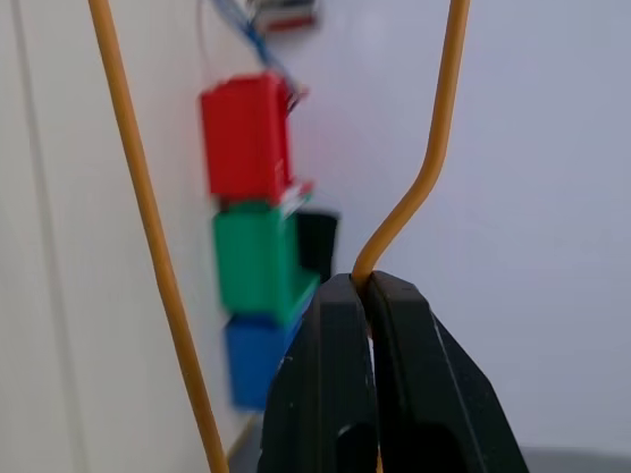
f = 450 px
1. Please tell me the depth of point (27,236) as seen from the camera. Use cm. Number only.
24.2
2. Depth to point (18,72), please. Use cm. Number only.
23.4
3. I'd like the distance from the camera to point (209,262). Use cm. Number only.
47.2
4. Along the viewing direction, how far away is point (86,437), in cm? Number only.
28.9
